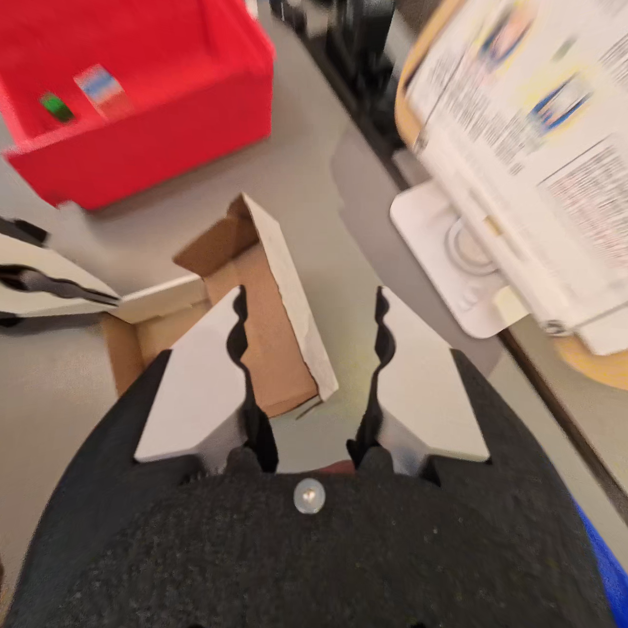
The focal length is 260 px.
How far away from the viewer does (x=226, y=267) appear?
25.3 centimetres

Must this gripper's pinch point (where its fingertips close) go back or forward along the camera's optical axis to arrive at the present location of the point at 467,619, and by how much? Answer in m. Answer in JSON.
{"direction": "back", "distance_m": 0.115}

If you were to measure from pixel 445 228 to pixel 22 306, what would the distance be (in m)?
0.464

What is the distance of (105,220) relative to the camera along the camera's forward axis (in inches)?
13.25

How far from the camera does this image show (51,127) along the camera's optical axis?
359 millimetres

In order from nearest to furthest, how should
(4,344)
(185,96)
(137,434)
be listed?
1. (137,434)
2. (185,96)
3. (4,344)

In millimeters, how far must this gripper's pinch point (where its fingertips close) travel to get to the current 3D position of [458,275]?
284

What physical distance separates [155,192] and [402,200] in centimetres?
33.7

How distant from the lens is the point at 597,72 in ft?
0.552

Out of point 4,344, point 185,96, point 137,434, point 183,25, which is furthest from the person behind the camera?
point 183,25

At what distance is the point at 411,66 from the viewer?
9.31 inches

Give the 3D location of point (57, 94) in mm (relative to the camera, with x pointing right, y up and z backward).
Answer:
(-353, 302, -362)

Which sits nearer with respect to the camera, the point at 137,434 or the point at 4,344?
the point at 137,434

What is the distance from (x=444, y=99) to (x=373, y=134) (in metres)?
0.197

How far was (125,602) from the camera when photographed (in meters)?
0.038

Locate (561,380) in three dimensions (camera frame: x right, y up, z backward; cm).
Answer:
(31.6, -8.5, -33.7)

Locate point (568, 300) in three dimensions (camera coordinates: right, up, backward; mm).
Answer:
(201, 10, -207)

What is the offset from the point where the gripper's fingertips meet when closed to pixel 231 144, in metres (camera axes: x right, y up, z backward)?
(-0.112, 0.216, -0.206)

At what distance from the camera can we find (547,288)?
0.212 m

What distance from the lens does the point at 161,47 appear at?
0.379 metres

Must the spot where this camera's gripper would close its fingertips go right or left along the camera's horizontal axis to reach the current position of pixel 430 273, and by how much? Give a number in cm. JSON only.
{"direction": "right", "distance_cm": 15.7}

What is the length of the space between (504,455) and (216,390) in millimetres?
73

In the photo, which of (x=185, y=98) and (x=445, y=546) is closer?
(x=445, y=546)

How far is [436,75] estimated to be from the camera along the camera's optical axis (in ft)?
0.737

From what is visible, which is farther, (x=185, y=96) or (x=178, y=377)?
(x=185, y=96)

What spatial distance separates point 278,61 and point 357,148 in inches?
7.70

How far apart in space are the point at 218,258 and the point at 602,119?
0.296m
